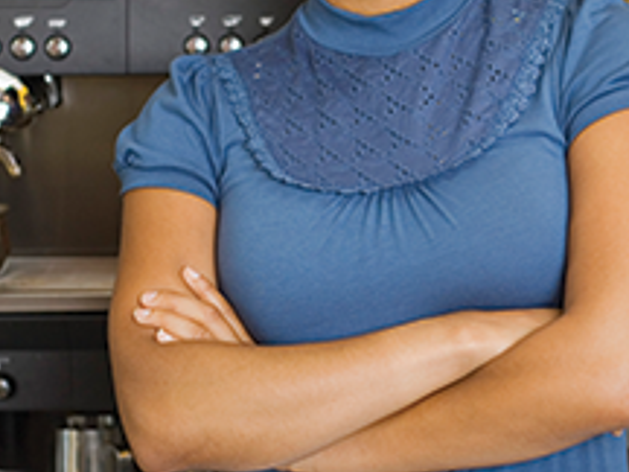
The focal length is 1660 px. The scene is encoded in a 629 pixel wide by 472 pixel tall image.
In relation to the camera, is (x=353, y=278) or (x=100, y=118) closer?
(x=353, y=278)

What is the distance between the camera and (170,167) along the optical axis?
4.95 ft

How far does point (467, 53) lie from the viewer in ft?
4.85

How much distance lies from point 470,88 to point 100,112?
0.89 metres

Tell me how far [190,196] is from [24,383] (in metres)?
0.68

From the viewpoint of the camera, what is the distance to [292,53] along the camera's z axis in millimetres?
1552

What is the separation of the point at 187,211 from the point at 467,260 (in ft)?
0.86

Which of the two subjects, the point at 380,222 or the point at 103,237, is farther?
the point at 103,237

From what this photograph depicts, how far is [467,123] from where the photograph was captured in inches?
56.2

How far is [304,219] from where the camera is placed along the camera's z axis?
1.43 metres

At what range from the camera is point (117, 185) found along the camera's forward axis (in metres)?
2.23

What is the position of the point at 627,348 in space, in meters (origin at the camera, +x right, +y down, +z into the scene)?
(0.26, 0.09, 1.36)

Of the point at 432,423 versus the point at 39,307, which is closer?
the point at 432,423

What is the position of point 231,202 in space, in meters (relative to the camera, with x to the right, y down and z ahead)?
(-0.07, -0.03, 1.47)

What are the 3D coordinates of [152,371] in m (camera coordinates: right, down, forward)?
(-0.14, 0.12, 1.45)

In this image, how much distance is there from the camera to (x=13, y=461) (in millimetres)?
2362

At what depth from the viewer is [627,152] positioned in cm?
139

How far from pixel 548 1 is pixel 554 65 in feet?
0.31

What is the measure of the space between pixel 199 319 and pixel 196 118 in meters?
0.20

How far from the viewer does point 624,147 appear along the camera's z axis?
4.56ft

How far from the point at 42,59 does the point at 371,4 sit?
661mm
